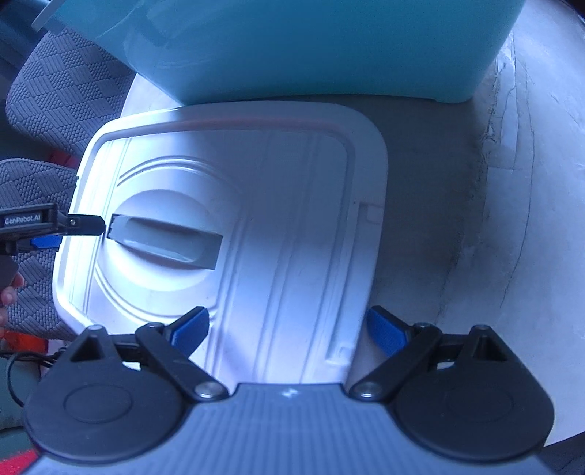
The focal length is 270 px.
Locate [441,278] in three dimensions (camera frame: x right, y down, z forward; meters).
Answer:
(0.090, 0.019, 0.146)

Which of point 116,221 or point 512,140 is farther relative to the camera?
point 116,221

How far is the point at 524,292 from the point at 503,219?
0.052 meters

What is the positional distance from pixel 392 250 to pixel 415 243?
15 mm

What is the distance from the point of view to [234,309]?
155 mm

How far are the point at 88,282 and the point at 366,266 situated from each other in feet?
0.753

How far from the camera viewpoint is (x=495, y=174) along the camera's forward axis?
14.8 cm

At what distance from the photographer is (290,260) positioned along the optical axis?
0.500ft

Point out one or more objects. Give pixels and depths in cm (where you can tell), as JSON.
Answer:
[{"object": "pale marble tabletop", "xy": [493, 219], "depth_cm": 14.3}, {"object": "grey handle", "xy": [164, 242], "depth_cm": 17.7}, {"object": "teal box", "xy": [311, 48]}]

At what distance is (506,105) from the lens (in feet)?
0.502

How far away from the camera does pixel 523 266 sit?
0.135m

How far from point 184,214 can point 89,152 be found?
6.49 inches

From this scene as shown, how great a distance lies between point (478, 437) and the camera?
0.034m

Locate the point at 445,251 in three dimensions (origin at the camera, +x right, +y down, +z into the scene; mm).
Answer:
(93, 2, 147)

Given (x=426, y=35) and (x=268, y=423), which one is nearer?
(x=268, y=423)

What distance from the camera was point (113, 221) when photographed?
0.196 m

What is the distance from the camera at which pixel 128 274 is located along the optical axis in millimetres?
184

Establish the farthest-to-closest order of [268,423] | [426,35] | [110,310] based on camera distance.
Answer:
[110,310], [426,35], [268,423]
